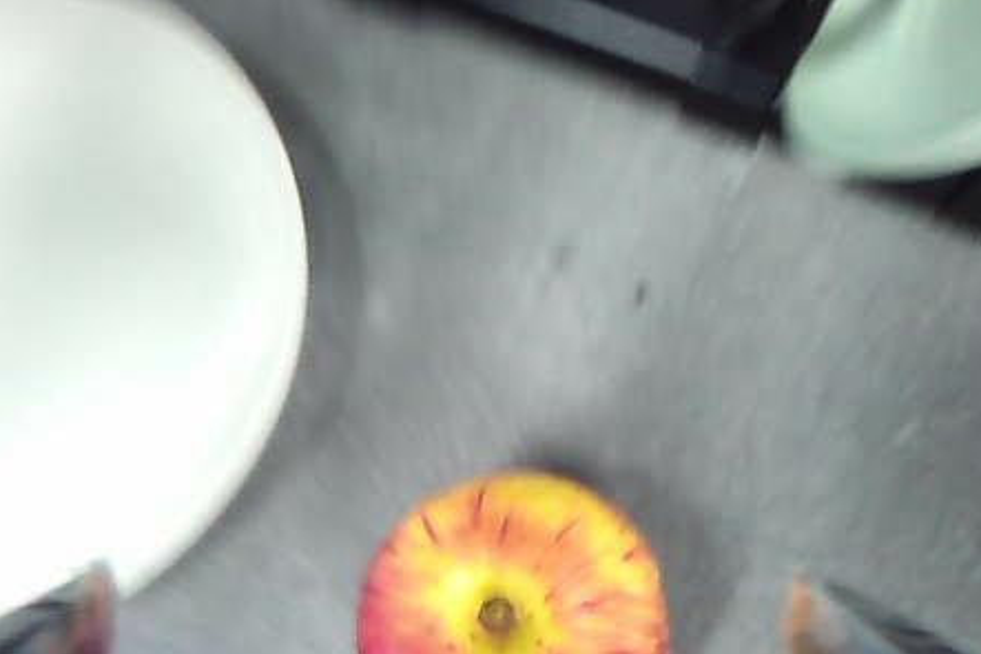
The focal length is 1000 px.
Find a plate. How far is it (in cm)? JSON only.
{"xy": [23, 233], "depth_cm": 30.1}
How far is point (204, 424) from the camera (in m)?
0.28
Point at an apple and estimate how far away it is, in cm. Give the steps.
Pixel: (514, 626)
Edge pixels: (357, 632), (667, 632)
Apparent span = 667 - 357 = 310 px
True span: about 6.4 cm
Depth = focal length * true span / apparent span = 1000 * 6.4 / 310 = 20.6 cm
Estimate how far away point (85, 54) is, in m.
0.30
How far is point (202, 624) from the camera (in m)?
0.27
